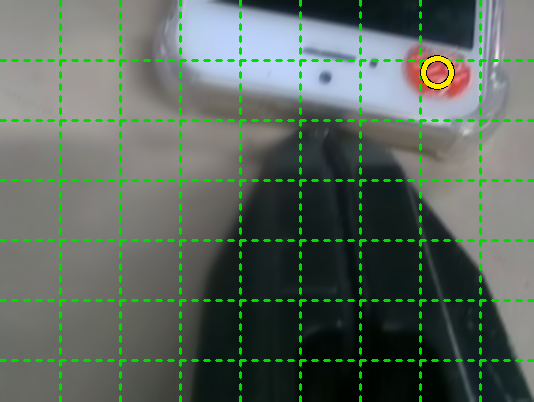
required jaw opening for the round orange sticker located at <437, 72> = 1.2 cm
